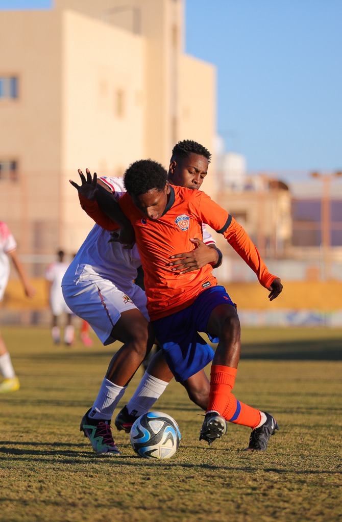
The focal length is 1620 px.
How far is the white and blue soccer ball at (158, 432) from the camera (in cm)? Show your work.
Edge pixels: (129, 435), (181, 435)
Real size: about 30.2 cm
Size in pixels = 181 - 129 = 52 px
Distance = focal length * real size / size in pixels = 1620 * 30.2 / 52 = 940.8 cm
